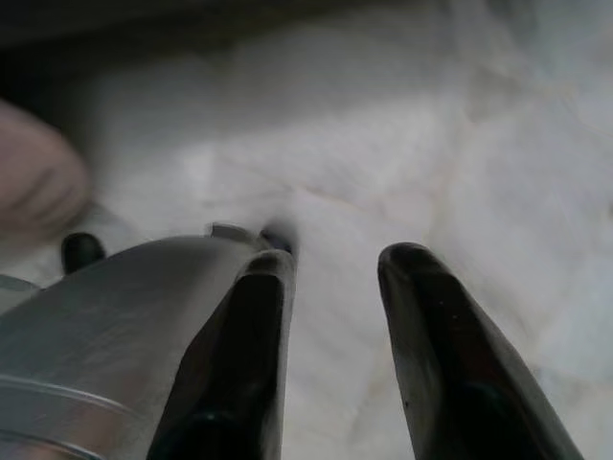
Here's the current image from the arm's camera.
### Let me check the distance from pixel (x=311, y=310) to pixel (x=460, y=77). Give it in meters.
0.435 metres

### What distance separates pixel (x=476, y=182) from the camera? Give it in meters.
0.602 metres

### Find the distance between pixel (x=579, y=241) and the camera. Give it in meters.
0.609 metres

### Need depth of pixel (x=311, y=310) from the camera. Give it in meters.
0.620 metres

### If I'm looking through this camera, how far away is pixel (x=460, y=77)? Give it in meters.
0.594 metres

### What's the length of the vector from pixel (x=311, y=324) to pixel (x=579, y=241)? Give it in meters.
0.450 metres

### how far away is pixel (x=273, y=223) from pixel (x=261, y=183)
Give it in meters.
0.066 metres

